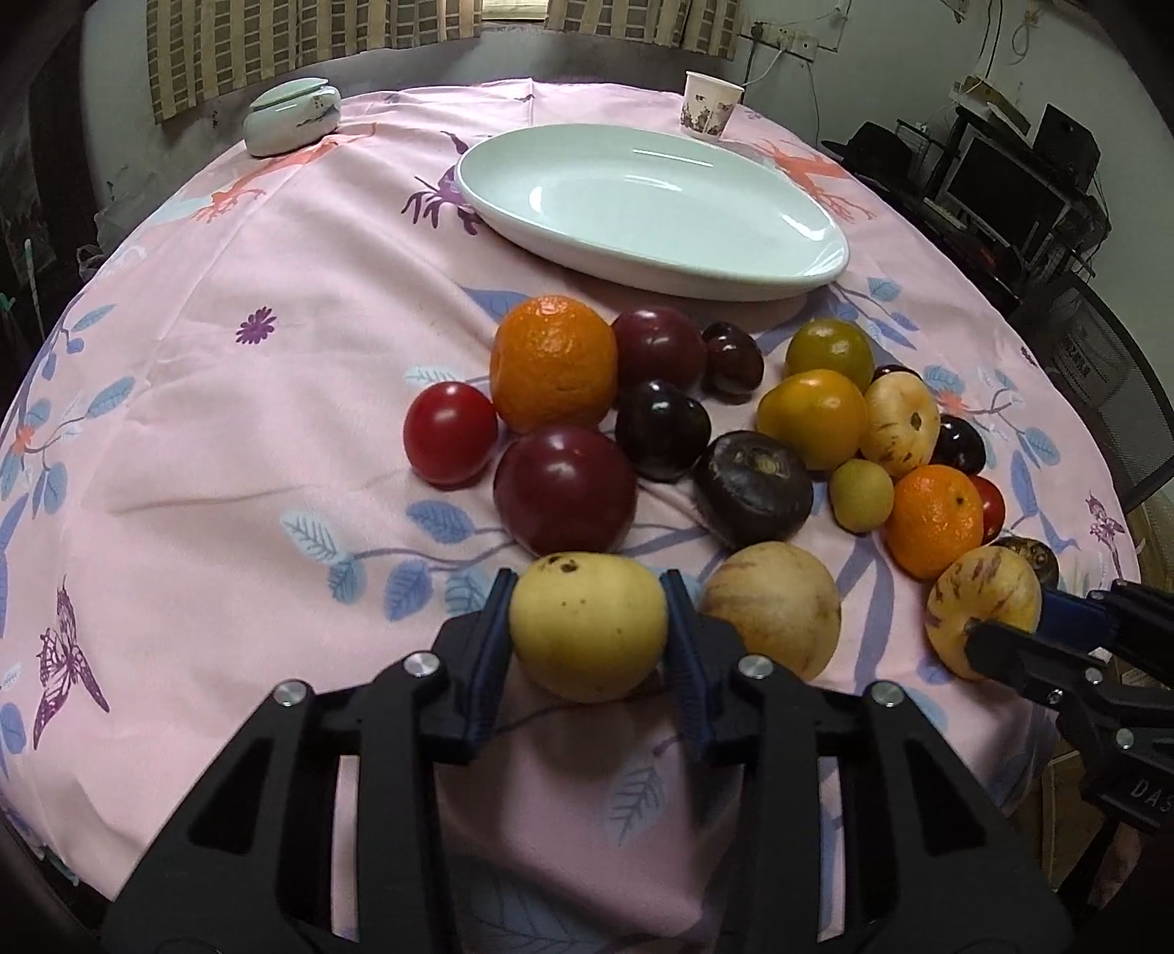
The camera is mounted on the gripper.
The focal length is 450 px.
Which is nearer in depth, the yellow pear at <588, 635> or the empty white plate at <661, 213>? The yellow pear
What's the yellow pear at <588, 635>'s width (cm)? Approximately 3 cm
